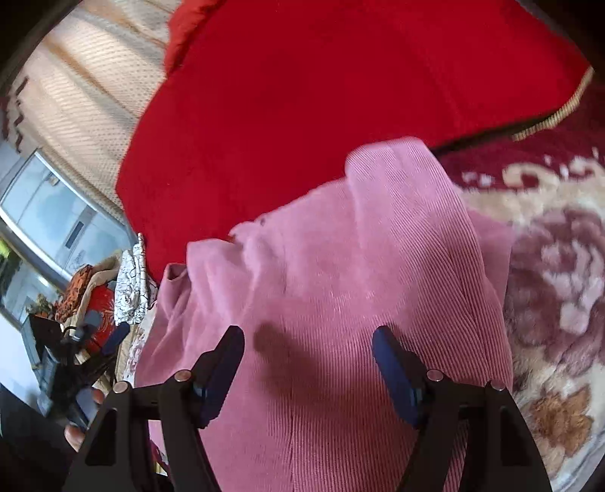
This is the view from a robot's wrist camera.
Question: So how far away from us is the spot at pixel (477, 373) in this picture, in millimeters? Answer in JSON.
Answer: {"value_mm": 73}

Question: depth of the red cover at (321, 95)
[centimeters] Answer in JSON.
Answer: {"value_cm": 26.3}

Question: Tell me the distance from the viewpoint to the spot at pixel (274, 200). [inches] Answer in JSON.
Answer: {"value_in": 14.8}

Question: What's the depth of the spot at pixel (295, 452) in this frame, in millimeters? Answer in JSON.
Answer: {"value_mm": 89}

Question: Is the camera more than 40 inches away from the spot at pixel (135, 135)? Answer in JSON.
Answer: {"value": false}

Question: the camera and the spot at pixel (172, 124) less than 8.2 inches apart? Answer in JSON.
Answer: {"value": false}

